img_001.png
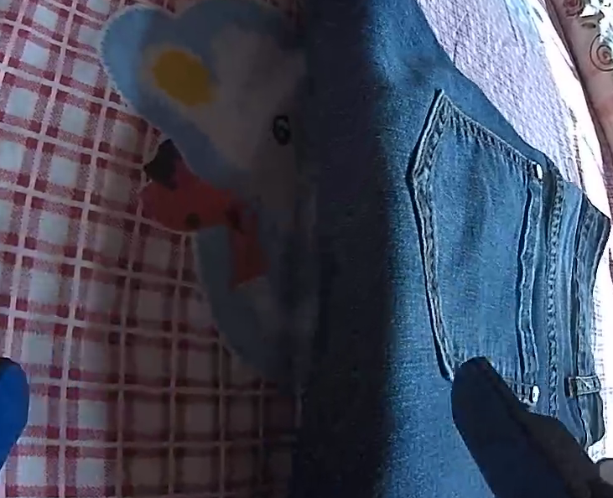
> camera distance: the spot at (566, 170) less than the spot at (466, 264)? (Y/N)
N.
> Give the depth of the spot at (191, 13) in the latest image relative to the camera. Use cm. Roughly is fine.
17cm.
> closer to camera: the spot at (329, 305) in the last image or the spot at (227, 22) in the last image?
The spot at (329, 305) in the last image.
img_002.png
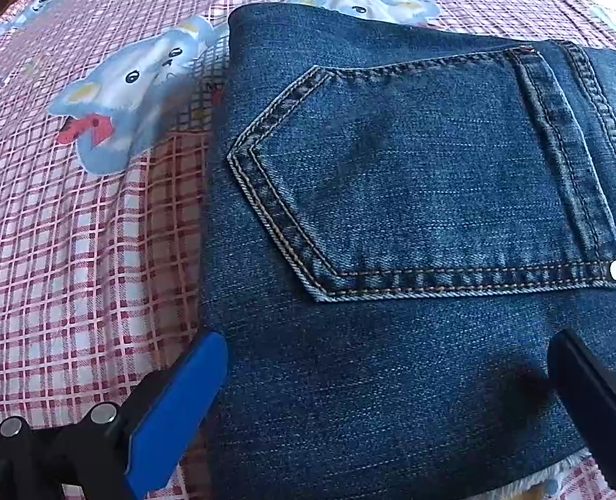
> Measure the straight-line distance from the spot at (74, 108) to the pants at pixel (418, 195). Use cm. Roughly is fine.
24cm.
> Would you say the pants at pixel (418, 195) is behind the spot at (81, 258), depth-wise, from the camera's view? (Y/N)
N.
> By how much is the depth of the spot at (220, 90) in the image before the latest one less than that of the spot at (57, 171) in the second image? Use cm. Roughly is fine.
3cm.
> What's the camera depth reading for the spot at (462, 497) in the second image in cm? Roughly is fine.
9cm.
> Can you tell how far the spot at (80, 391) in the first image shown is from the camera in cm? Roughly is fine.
12cm.
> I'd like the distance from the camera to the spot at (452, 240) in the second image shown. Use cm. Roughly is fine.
12cm.
